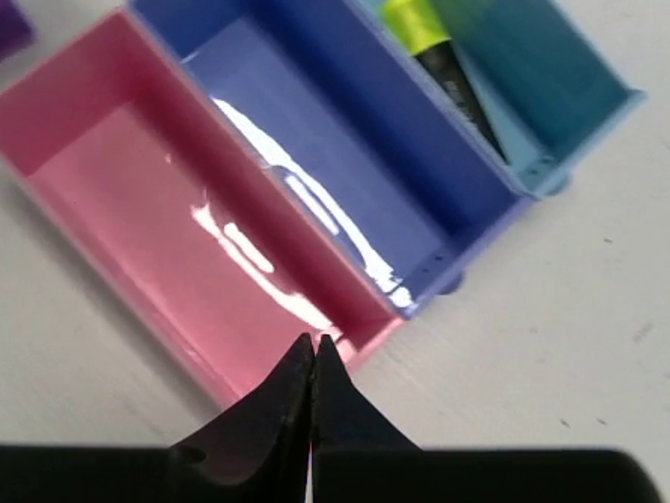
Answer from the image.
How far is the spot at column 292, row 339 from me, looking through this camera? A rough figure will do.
about 29cm
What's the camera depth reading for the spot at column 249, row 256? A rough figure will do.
about 29cm
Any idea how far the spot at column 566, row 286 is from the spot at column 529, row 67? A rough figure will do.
about 12cm
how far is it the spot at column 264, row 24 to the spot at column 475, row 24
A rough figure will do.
about 11cm
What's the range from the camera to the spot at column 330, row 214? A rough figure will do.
about 30cm
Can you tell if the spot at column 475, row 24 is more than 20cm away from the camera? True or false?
true
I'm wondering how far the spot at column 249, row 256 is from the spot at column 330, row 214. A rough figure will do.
about 5cm
